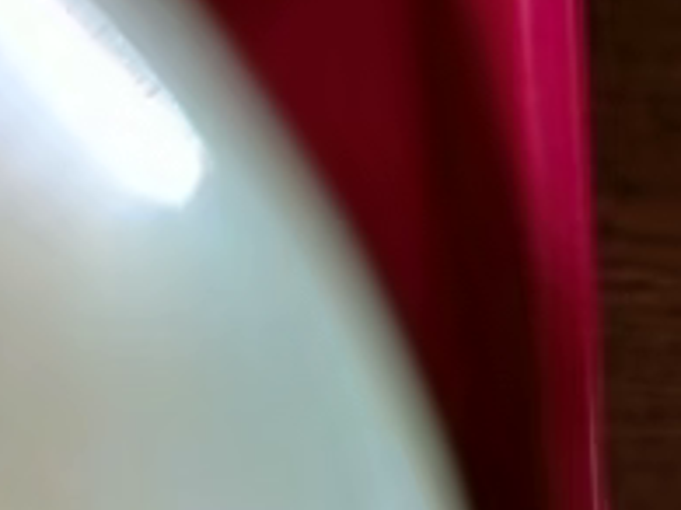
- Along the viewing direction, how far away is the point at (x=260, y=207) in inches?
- 3.8 inches
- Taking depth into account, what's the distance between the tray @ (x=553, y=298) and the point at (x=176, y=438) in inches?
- 1.5 inches
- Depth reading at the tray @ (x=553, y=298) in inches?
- 3.6 inches
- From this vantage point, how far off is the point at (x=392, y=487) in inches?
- 4.0 inches
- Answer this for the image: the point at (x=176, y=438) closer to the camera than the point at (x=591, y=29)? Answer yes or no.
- no
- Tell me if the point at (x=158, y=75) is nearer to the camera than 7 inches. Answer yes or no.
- yes
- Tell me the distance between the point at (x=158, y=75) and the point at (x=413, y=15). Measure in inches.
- 0.9 inches
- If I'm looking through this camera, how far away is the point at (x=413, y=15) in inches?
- 3.5 inches
